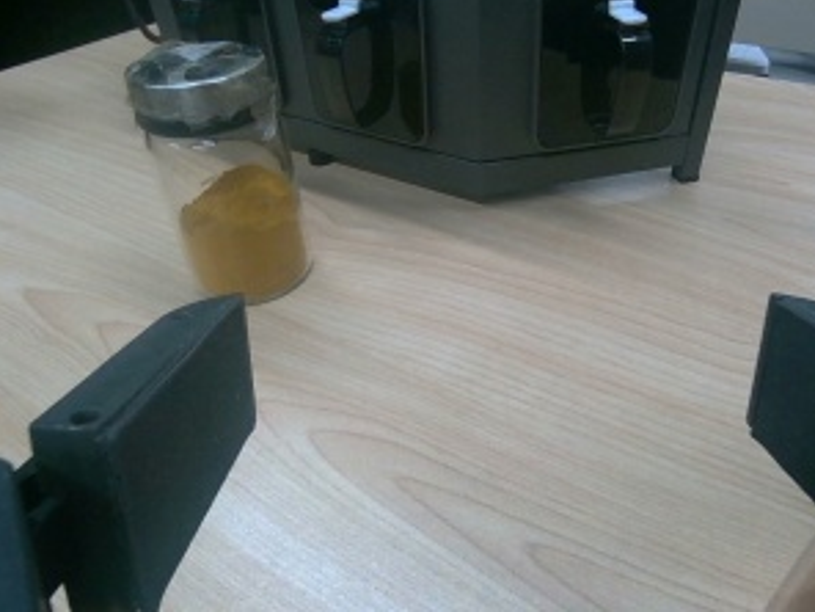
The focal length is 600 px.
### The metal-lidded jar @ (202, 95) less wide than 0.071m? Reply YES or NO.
YES

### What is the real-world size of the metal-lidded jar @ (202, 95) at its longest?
approx. 0.115m

